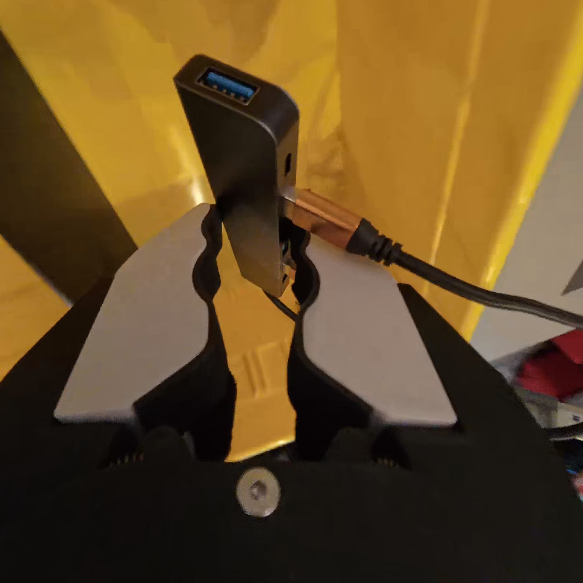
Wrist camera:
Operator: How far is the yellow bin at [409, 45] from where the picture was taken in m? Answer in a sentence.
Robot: The depth is 0.113m.
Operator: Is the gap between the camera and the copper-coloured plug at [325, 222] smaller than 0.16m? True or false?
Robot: true
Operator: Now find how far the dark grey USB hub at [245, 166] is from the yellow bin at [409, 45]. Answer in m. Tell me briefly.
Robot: ~0.073m
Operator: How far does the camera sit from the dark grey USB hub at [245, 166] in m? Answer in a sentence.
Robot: The depth is 0.092m.
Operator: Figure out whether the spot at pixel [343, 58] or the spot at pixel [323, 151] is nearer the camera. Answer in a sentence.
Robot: The spot at pixel [343, 58] is closer.
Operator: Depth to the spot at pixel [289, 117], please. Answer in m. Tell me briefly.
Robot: Looks like 0.079m.
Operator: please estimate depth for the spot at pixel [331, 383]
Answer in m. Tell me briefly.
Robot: Around 0.072m.
